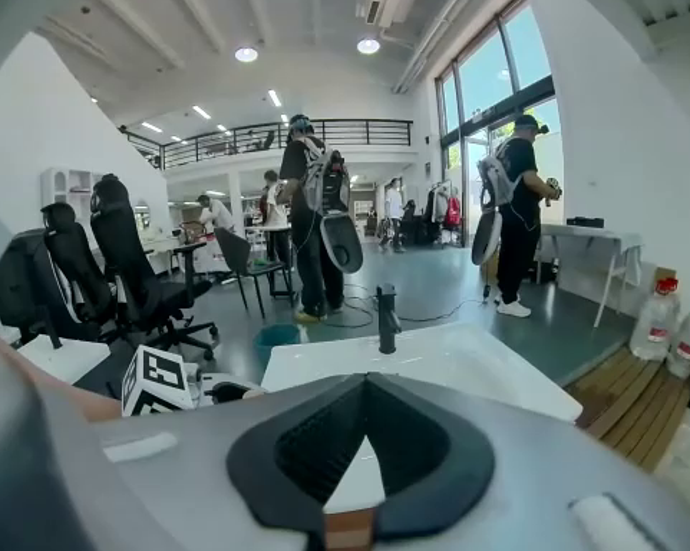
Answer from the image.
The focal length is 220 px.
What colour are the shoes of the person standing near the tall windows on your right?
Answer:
They are white.
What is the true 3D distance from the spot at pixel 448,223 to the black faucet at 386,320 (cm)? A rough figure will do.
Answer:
429 centimeters.
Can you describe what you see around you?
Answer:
I'm in a bright, open indoor space with high ceilings, tall windows and an upper level behind a railing. Two people wearing backpacks and headgear stand in the middle distance, with more people further back. Close to me there is a sink, with office chairs on the left and some plastic bottles on a slatted wooden surface on the right.
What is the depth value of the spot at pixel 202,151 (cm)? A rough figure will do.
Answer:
505 centimeters.
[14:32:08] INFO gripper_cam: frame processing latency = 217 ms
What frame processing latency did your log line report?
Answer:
The log line reported a latency of 217 ms.
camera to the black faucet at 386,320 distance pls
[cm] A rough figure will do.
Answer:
49 centimeters.
